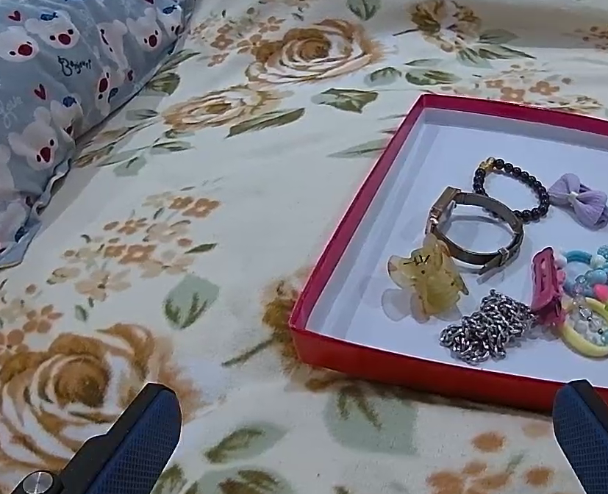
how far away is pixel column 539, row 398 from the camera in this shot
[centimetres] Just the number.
16.3

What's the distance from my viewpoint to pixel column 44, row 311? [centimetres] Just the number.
32.0

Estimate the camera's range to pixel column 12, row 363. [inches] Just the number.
11.1

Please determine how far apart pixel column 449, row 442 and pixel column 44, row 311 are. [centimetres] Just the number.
31.2

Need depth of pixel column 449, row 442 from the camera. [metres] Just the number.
0.164

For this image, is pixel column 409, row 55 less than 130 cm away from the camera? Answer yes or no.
Yes.

